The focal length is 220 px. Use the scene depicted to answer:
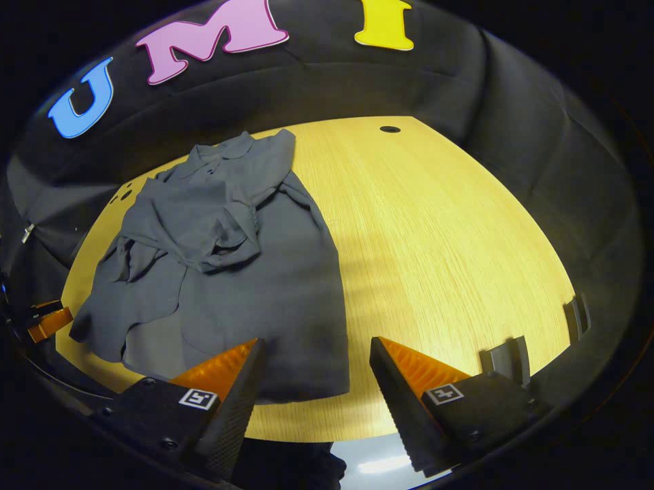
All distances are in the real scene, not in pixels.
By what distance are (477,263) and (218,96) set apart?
2.188 ft

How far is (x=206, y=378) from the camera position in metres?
0.078

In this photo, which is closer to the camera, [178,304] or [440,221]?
[178,304]

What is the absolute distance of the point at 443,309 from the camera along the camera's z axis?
0.179 meters

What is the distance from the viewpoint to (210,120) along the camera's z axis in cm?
45.9

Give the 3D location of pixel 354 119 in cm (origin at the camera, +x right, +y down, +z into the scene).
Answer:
(8.9, -42.3, 54.8)

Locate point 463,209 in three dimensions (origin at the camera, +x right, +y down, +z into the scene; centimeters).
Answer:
(19.2, -5.6, 26.0)

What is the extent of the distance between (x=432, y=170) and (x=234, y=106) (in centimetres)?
52.1

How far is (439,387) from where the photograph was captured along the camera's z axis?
0.213ft

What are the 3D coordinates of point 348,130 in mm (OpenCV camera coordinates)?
(60, -331, 486)

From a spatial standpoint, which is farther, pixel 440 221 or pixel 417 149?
pixel 417 149

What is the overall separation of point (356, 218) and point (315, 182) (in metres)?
0.113

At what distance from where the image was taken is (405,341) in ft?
0.544

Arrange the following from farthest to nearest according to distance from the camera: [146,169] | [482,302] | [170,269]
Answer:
[146,169] > [170,269] > [482,302]

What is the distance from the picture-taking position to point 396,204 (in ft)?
0.918

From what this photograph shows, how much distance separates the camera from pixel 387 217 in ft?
0.872

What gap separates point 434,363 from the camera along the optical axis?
9.3cm

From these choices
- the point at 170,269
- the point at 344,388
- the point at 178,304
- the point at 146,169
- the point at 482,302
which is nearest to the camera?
the point at 344,388

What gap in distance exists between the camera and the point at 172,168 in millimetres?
474

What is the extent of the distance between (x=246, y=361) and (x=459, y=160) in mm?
481

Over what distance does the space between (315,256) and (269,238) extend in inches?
2.65

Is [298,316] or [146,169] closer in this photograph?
[298,316]

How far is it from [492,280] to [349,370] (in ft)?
0.602
